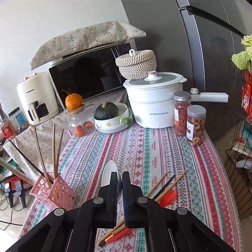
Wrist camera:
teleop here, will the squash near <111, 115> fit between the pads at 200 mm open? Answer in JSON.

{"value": true}

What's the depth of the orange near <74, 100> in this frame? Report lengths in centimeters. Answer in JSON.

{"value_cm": 49.8}

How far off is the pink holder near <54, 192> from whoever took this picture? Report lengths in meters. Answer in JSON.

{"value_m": 0.243}

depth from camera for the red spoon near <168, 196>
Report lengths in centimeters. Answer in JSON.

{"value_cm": 25.3}

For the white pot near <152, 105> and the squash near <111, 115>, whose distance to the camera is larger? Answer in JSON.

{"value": "squash"}

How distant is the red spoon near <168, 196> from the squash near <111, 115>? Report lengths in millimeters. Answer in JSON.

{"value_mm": 357}

